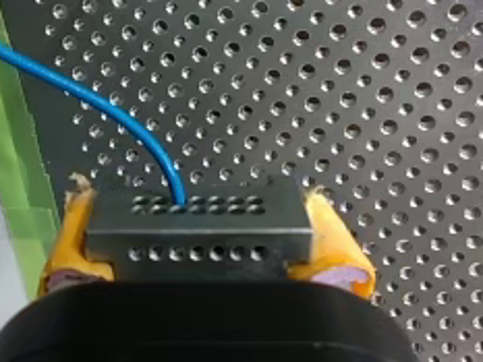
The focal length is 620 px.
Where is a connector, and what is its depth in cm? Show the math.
Location: (202, 214)
Endpoints: (87, 230), (309, 227)
Apparent size = √((309 − 87)² + (230 − 227)²) = 222 px
Physical size ≈ 3.9 cm
Depth = focal length × physical size / apparent size = 620 × 3.9 / 222 = 10.9 cm
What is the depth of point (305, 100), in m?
0.364
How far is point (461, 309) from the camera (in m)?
0.399
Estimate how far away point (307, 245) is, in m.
0.108
